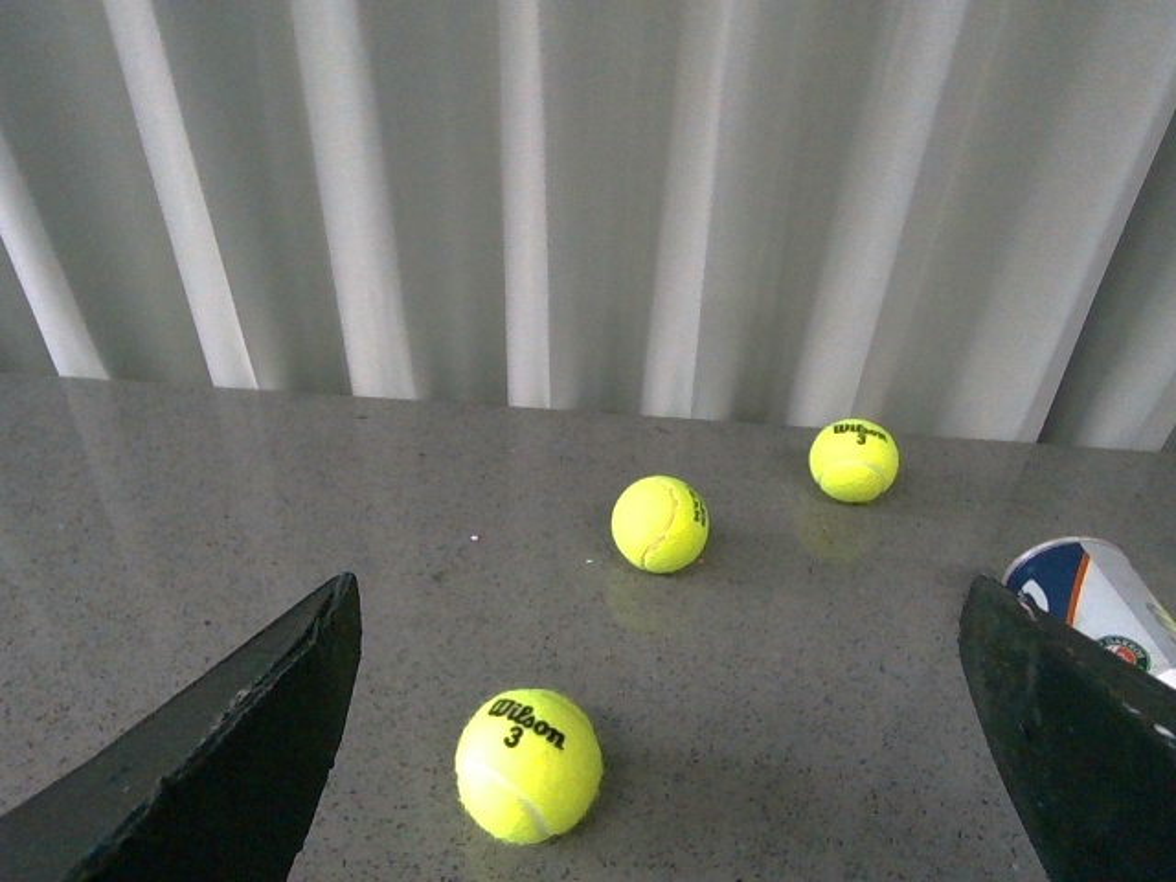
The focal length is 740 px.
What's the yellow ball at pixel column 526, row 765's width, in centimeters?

About 6.9 centimeters.

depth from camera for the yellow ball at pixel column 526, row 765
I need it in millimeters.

About 320 millimeters.

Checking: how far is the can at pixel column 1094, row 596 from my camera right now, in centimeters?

About 35.4 centimeters.

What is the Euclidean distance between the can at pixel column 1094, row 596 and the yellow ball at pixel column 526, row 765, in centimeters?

About 28.4 centimeters.

